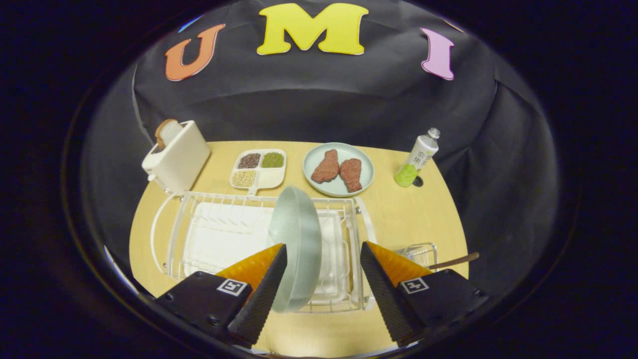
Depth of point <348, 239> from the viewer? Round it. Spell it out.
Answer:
Thirty-three centimetres.
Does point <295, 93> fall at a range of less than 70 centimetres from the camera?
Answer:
Yes.
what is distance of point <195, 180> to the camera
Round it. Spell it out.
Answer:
Thirty-nine centimetres.
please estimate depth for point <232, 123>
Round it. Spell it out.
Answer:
Fifty-three centimetres.
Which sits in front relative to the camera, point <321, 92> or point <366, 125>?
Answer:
Point <321, 92>.
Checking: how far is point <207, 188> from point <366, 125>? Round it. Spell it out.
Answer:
Sixty-two centimetres.
